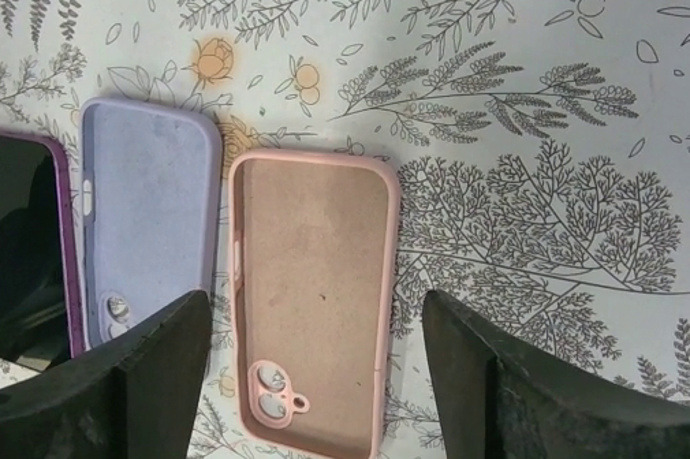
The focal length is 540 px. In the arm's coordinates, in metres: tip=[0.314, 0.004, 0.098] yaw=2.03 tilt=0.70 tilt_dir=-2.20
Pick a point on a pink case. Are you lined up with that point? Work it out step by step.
Pink case: at (314, 216)
Where the gripper would land if lowered straight down: (382, 238)
Error right in the picture ≈ -0.033 m
Error up in the picture ≈ 0.004 m
Picture right, in the arm's axes = (cos(yaw), sin(yaw)) = (cos(2.03), sin(2.03)) = (-0.443, 0.896)
Picture up, in the arm's axes = (-sin(yaw), cos(yaw)) = (-0.896, -0.443)
Move = error right × picture right + error up × picture up = -0.033 × (-0.443, 0.896) + 0.004 × (-0.896, -0.443) = (0.011, -0.031) m
New position = tip + move = (0.314, 0.004) + (0.011, -0.031) = (0.325, -0.027) m
Distance to move = √(0.011² + (-0.031)²) = 0.033 m
Lined up (within 0.02 m)? 0.033 ≥ 0.02, so no
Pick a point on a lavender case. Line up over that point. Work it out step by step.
Lavender case: at (150, 156)
Where the gripper would land if lowered straight down: (382, 238)
Error right in the picture ≈ -0.117 m
Error up in the picture ≈ 0.028 m
Picture right, in the arm's axes = (cos(yaw), sin(yaw)) = (cos(2.03), sin(2.03)) = (-0.443, 0.896)
Picture up, in the arm's axes = (-sin(yaw), cos(yaw)) = (-0.896, -0.443)
Move = error right × picture right + error up × picture up = -0.117 × (-0.443, 0.896) + 0.028 × (-0.896, -0.443) = (0.027, -0.117) m
New position = tip + move = (0.314, 0.004) + (0.027, -0.117) = (0.341, -0.113) m
Distance to move = √(0.027² + (-0.117)²) = 0.120 m
Already lined up (within 0.02 m)? 0.120 ≥ 0.02, so no
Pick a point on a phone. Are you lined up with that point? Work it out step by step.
Phone: at (17, 172)
Where the gripper would land if lowered straight down: (382, 238)
Error right in the picture ≈ -0.206 m
Error up in the picture ≈ 0.017 m
Picture right, in the arm's axes = (cos(yaw), sin(yaw)) = (cos(2.03), sin(2.03)) = (-0.443, 0.896)
Picture up, in the arm's axes = (-sin(yaw), cos(yaw)) = (-0.896, -0.443)
Move = error right × picture right + error up × picture up = -0.206 × (-0.443, 0.896) + 0.017 × (-0.896, -0.443) = (0.076, -0.192) m
New position = tip + move = (0.314, 0.004) + (0.076, -0.192) = (0.390, -0.188) m
Distance to move = √(0.076² + (-0.192)²) = 0.206 m
Lined up (within 0.02 m)? 0.206 ≥ 0.02, so no
